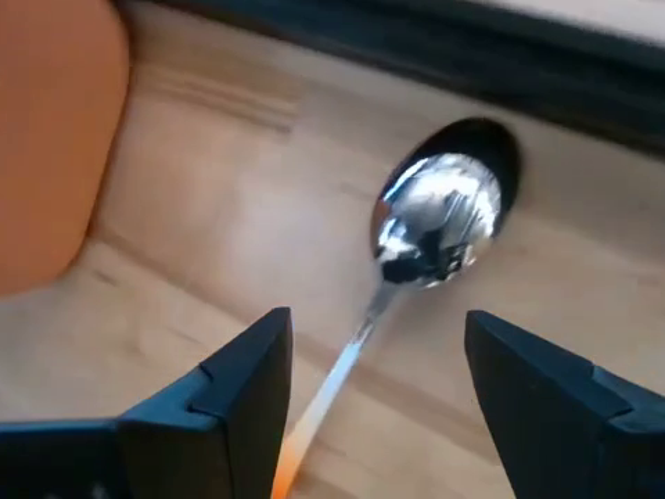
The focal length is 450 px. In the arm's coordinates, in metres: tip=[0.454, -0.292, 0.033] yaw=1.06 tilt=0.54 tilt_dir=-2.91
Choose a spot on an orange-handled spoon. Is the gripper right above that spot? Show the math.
Orange-handled spoon: at (430, 229)
Spot straight below the gripper: (419, 313)
Offset right in the image ≈ 0.007 m
Offset up in the image ≈ 0.023 m
Image right, in the arm's axes = (cos(yaw), sin(yaw)) = (cos(1.06), sin(1.06)) = (0.489, 0.872)
Image up, in the arm's axes = (-sin(yaw), cos(yaw)) = (-0.872, 0.489)
Move = offset right × image right + offset up × image up = 0.007 × (0.489, 0.872) + 0.023 × (-0.872, 0.489) = (-0.017, 0.017) m
New position = tip + move = (0.454, -0.292) + (-0.017, 0.017) = (0.437, -0.275) m
Distance to move = √((-0.017)² + 0.017²) = 0.024 m
Lined up (within 0.02 m)? 0.024 ≥ 0.02, so no
